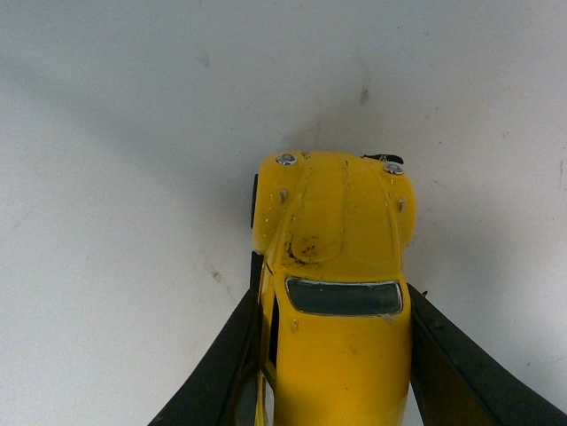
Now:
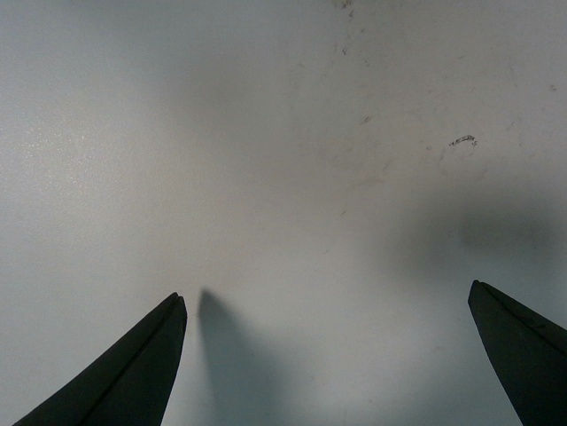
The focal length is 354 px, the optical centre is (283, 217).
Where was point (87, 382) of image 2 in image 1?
on the gripper
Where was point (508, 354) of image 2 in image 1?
on the gripper
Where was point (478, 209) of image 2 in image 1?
out of view
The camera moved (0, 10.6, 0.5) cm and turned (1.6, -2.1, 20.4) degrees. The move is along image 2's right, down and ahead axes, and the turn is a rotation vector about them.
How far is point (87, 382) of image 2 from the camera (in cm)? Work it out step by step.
Match in image 1: it moves with the camera, so can't triangulate
Depth ≈ 6.5 cm
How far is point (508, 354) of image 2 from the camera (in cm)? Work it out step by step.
Match in image 1: it moves with the camera, so can't triangulate
Depth ≈ 8.3 cm
